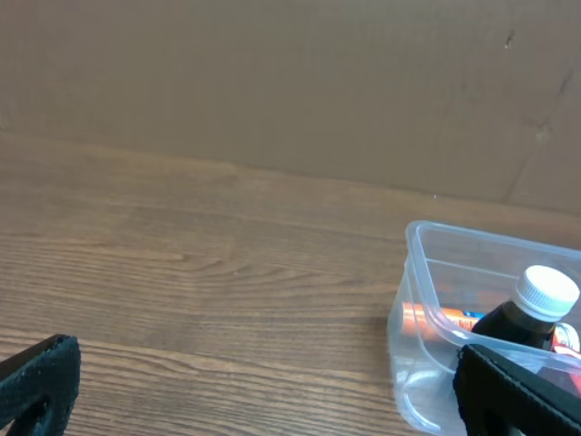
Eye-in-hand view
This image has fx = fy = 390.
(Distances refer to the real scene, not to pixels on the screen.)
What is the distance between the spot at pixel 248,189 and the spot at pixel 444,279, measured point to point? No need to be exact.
I get 0.29 m.
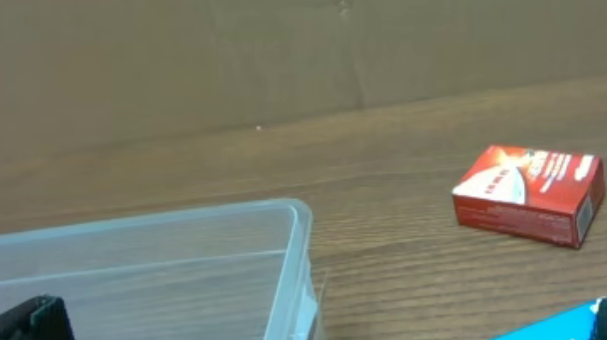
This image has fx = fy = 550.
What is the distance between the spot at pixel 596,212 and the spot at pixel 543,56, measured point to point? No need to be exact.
I get 0.23 m.
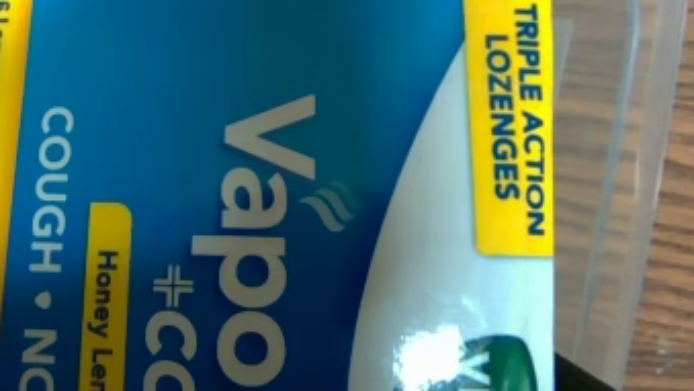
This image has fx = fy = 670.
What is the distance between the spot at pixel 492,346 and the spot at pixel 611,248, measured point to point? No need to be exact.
I get 0.15 m.
